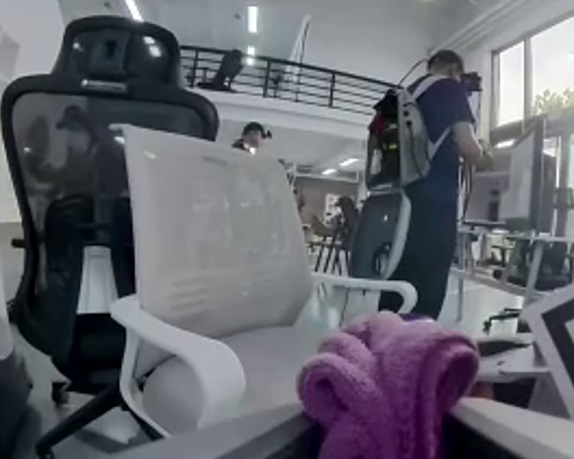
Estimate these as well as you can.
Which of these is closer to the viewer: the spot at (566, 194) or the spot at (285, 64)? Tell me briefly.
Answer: The spot at (566, 194) is closer to the camera.
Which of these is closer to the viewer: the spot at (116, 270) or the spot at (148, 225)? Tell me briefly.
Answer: The spot at (148, 225) is closer to the camera.
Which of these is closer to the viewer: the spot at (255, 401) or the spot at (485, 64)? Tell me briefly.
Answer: The spot at (255, 401) is closer to the camera.
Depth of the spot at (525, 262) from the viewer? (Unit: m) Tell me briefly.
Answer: Estimated at 1.68 meters.
